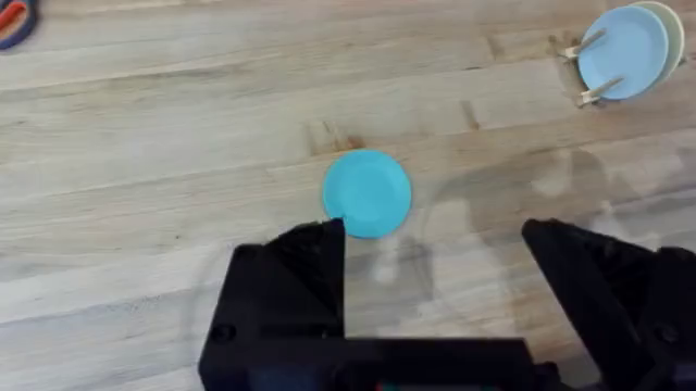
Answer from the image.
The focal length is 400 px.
[request] What would you say the width of the turquoise plate @ column 369, row 193 is?
(A) 0.060 m
(B) 0.032 m
(C) 0.115 m
[reply] C
[request] In three-dimensional space, how far apart are the dish rack @ column 591, row 97 and the turquoise plate @ column 369, row 193?
(A) 0.345 m
(B) 0.160 m
[reply] A
[request] What's the depth of the dish rack @ column 591, row 97 in this frame?
(A) 2.047 m
(B) 1.066 m
(C) 3.929 m
(D) 0.556 m
[reply] D
